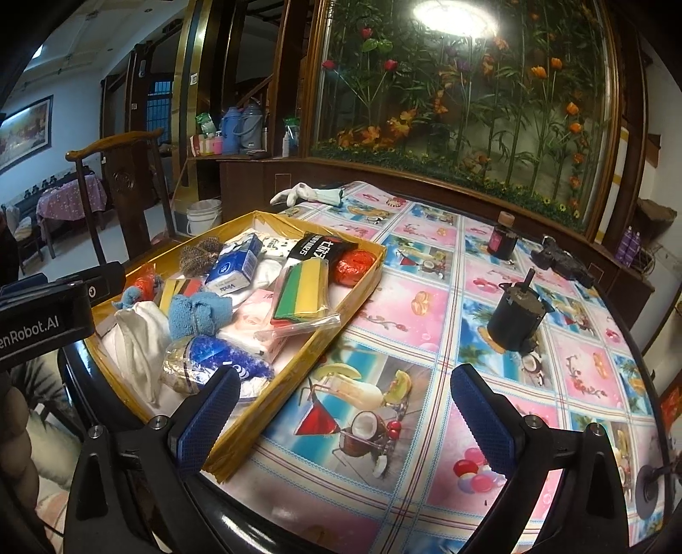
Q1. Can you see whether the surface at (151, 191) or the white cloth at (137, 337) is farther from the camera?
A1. The more distant is the surface at (151, 191).

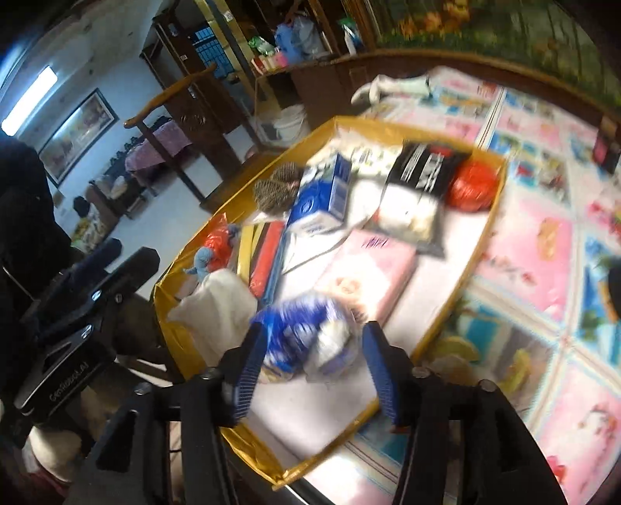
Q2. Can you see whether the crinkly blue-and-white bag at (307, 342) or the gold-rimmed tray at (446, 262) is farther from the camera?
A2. The more distant is the gold-rimmed tray.

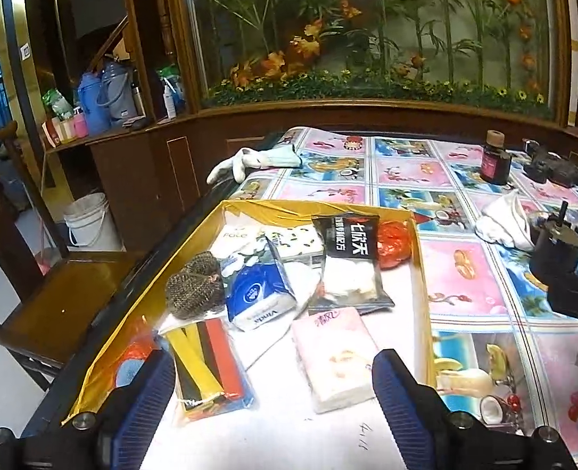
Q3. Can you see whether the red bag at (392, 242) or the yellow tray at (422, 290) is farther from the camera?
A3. The more distant is the red bag.

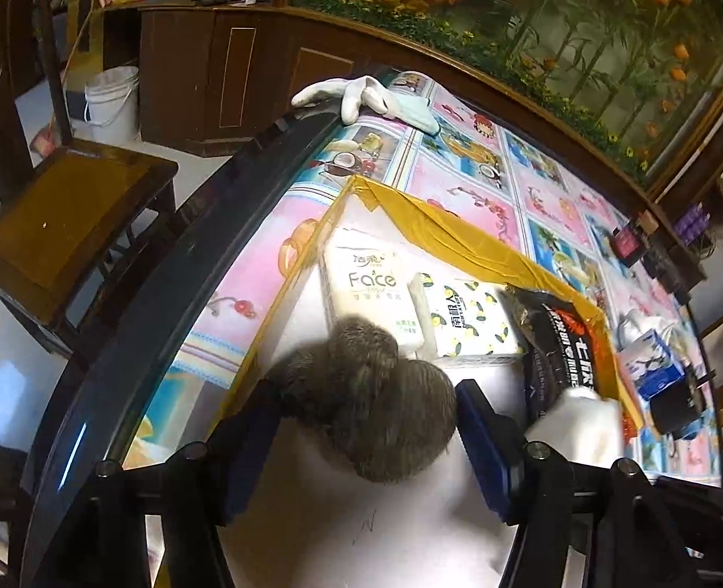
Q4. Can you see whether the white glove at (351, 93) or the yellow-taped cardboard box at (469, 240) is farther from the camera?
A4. The more distant is the white glove.

